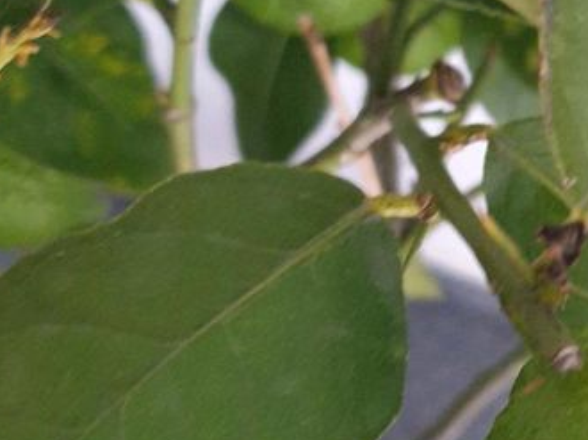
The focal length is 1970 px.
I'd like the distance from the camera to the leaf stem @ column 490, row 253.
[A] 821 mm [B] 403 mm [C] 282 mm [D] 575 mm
C
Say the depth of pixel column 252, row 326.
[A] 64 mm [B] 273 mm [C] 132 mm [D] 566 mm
B
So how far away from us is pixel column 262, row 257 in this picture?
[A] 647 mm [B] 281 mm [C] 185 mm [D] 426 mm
B
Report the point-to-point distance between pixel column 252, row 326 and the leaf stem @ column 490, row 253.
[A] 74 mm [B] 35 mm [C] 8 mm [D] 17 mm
B
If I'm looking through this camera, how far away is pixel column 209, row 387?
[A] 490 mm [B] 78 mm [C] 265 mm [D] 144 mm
C
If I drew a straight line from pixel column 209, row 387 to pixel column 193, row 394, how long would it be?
2 mm
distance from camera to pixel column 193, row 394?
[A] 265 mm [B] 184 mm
A
